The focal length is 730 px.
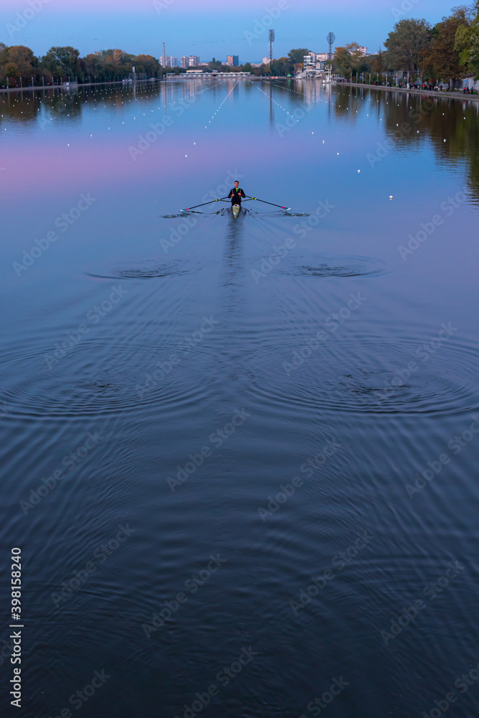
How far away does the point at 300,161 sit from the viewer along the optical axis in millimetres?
56188

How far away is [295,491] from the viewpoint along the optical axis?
1229 centimetres

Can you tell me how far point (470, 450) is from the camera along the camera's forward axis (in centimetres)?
1358

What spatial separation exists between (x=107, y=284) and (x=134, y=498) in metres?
13.1

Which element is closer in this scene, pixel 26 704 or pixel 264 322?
pixel 26 704

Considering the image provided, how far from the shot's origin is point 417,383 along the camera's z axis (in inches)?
635

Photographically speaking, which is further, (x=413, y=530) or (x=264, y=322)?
(x=264, y=322)

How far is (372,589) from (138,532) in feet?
11.8

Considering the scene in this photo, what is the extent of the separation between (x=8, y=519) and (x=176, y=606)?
135 inches

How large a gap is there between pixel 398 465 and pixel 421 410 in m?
2.36

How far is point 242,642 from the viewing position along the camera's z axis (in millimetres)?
8875

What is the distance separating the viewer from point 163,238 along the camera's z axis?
30.5 metres

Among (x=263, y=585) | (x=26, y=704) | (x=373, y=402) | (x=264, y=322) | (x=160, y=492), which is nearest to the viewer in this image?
(x=26, y=704)

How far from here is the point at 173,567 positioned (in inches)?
404

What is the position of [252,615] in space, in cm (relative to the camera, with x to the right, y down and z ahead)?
(17, 327, 931)

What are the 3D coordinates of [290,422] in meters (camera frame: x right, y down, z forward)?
(1.03, 1.27, 14.63)

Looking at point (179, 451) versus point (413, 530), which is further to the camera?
point (179, 451)

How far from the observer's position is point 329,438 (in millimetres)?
13977

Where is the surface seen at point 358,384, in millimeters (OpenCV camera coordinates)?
(2633, 561, 16109)

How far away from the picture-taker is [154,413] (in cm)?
1498

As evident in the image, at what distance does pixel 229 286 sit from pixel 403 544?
14251 mm

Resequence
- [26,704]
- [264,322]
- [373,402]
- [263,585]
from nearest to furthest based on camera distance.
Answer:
[26,704]
[263,585]
[373,402]
[264,322]

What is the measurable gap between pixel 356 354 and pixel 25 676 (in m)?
11.4
